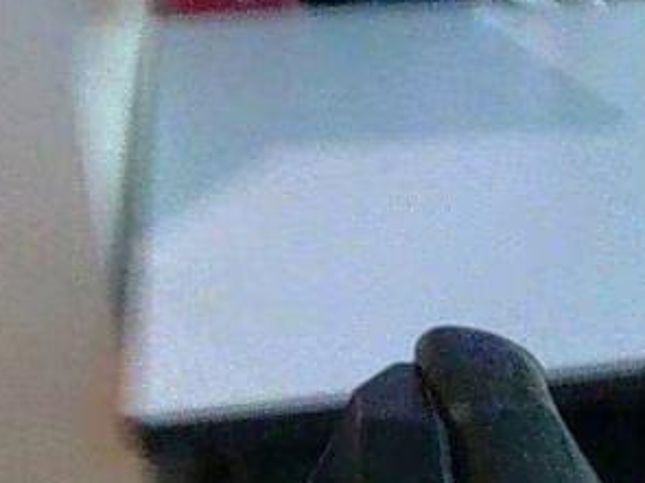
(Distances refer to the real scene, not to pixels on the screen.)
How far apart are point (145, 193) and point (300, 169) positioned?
0.091m

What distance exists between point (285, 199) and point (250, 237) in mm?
52

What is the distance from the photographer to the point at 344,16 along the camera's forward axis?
0.913 metres

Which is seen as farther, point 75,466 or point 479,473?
point 75,466

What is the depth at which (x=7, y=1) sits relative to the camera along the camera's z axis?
0.349 metres

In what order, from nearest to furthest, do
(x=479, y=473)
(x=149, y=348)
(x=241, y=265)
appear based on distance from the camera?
(x=479, y=473), (x=149, y=348), (x=241, y=265)

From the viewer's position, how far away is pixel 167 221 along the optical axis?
0.457 metres

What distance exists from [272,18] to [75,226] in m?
0.575

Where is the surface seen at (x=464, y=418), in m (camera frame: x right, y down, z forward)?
(0.012, 0.015, 0.075)

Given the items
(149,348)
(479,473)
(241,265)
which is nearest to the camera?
(479,473)

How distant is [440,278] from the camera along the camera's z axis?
1.309 feet

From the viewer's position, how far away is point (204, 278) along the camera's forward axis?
39.9 cm

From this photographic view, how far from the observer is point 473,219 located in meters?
0.455

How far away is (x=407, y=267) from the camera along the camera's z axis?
40.8 centimetres

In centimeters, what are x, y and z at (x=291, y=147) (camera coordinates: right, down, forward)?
(-1.8, -5.8, 55.8)

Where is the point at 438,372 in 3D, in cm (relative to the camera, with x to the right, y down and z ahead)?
(1.1, 1.2, 8.4)

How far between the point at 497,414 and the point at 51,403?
39.0 cm

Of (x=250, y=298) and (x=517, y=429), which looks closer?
(x=517, y=429)

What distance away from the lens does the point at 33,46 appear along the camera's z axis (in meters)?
0.356

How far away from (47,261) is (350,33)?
52.2 centimetres

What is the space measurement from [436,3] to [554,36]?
0.772ft

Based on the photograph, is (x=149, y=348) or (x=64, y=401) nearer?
(x=149, y=348)

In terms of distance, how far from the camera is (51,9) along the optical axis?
1.154ft
